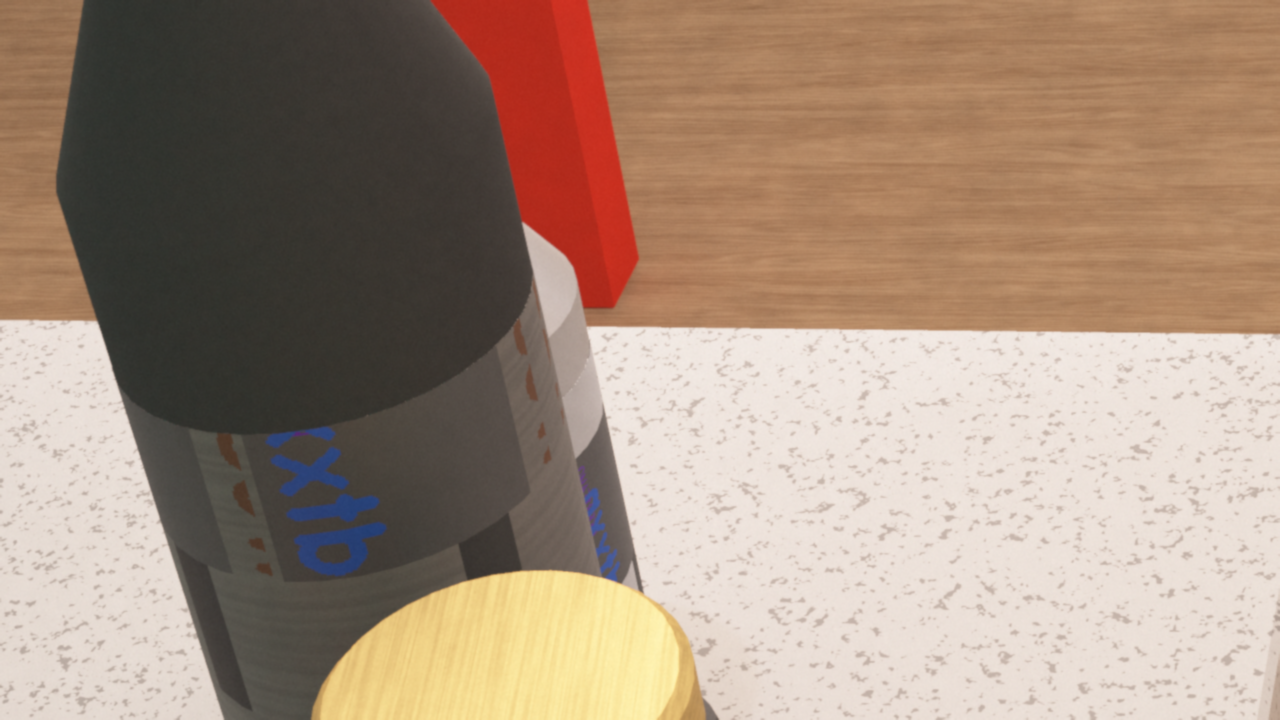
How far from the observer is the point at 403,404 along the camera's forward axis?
19.53 inches

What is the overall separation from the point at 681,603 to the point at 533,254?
11.7 cm

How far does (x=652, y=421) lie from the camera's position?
75.0cm

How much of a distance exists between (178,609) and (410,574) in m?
0.22

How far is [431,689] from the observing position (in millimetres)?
445

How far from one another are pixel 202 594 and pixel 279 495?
0.121 feet

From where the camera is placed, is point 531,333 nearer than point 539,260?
Yes

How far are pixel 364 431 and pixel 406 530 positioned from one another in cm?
2.2

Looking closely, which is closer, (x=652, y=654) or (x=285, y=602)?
(x=652, y=654)

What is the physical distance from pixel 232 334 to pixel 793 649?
0.22m

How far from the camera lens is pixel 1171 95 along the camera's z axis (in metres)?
2.58

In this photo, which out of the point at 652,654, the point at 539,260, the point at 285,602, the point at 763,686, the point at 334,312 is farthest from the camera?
the point at 763,686

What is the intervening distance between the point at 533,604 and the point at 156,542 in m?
0.30

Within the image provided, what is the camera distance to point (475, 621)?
45.8cm

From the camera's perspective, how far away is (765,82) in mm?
2734

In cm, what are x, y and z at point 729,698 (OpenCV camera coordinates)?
(2.0, 7.4, 65.4)

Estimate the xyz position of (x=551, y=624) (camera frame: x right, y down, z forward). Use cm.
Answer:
(-1.3, 4.0, 45.4)

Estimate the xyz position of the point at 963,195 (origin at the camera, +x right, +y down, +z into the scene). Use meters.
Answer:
(0.272, -0.138, 2.504)

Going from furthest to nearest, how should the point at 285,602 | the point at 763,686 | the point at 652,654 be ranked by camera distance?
1. the point at 763,686
2. the point at 285,602
3. the point at 652,654

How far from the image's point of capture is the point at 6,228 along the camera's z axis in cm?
274.9

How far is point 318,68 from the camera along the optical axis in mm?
473

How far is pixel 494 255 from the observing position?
0.50 m

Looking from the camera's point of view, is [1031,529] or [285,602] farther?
[1031,529]
